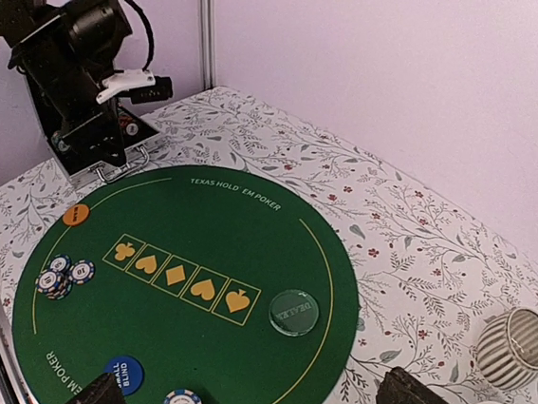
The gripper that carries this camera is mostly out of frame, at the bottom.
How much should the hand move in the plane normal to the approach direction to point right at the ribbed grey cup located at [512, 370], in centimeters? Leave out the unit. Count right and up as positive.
30.2, -17.0

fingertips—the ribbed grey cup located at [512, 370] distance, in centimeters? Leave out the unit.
36.0

